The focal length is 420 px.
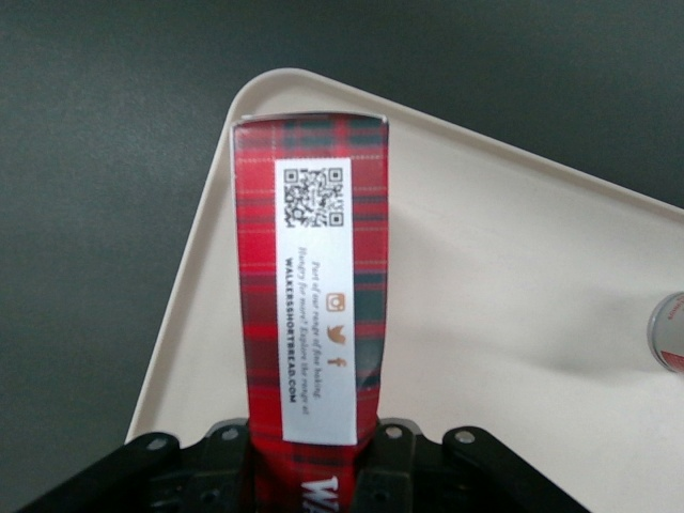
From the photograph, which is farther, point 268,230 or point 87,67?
point 87,67

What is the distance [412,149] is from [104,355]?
0.678 ft

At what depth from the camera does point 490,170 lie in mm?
243

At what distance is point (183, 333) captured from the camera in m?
0.229

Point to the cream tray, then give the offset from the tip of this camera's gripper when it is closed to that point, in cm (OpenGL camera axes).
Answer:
(513,321), offset (11.3, 1.7, -8.5)

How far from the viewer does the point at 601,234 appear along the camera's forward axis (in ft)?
0.827

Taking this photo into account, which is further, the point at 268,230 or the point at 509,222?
the point at 509,222

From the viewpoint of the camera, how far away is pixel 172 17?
0.733 feet

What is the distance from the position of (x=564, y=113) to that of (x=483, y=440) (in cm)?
21.9

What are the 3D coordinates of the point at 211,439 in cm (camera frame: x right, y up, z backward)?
(-3.7, -4.9, -11.5)

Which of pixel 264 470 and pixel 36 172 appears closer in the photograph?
pixel 264 470

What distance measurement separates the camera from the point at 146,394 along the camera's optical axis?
22.4 cm

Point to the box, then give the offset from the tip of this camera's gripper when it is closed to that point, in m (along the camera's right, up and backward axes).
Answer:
[312, 310], offset (0.004, 0.040, 0.053)

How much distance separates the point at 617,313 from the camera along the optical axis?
0.838 ft

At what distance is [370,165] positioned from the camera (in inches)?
3.97

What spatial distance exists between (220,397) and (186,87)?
0.567 ft

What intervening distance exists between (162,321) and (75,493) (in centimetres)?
14.4

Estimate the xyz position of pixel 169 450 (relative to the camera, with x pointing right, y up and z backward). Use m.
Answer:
(-0.046, -0.050, -0.109)

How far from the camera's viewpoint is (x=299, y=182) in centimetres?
10.5
